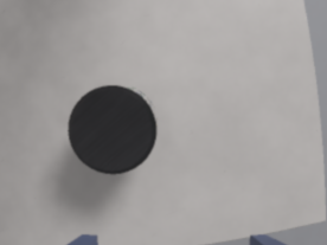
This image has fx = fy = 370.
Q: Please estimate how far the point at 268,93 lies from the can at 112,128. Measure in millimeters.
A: About 197 millimetres, straight-line.
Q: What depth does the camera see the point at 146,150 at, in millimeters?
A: Roughly 302 millimetres from the viewpoint.
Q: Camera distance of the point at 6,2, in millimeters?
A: Its depth is about 393 millimetres.
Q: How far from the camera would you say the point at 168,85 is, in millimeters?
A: Roughly 407 millimetres from the viewpoint.
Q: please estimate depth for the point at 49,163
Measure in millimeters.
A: About 413 millimetres from the camera.
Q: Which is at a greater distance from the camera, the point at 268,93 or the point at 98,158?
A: The point at 268,93 is farther.
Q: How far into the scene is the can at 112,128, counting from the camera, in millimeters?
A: Maybe 300 millimetres.
